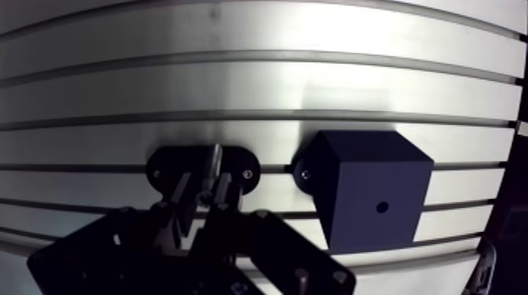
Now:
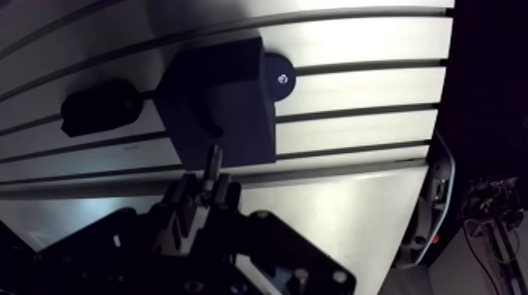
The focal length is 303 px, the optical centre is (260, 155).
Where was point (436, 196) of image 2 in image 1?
[479, 283]
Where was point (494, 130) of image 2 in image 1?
hidden
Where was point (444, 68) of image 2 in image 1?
[503, 169]
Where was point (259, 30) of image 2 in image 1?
[393, 124]
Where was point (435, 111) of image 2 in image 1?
[490, 206]
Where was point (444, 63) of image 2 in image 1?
[503, 165]
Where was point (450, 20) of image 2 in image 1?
[512, 131]
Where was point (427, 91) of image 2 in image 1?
[486, 189]
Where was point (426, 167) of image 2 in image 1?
[477, 257]
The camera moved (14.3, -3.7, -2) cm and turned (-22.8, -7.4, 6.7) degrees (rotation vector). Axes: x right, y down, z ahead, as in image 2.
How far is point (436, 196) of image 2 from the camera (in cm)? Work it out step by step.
Match in image 1: (479, 283)
Lens distortion: too large to triangulate
Estimated depth ≈ 33.5 cm
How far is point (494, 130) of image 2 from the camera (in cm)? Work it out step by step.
Match in image 1: hidden, so can't triangulate
Estimated depth ≈ 141.8 cm
